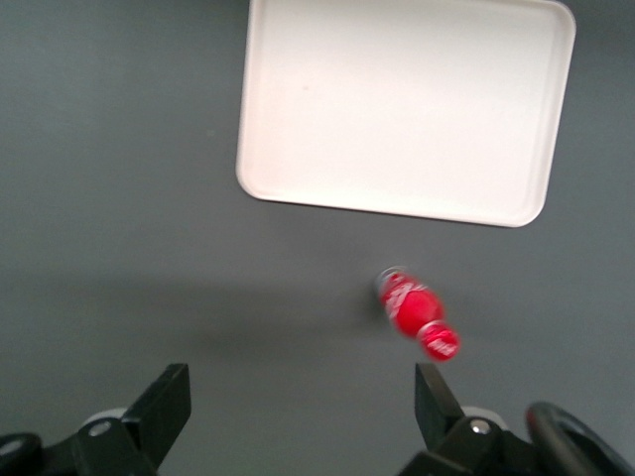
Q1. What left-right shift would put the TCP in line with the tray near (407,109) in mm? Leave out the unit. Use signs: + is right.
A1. +111

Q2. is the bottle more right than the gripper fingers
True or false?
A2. True.

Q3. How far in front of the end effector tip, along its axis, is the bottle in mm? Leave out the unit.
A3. 192

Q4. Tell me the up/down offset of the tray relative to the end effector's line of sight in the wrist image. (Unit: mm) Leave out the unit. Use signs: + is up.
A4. +168

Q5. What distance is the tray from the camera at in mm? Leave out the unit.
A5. 460

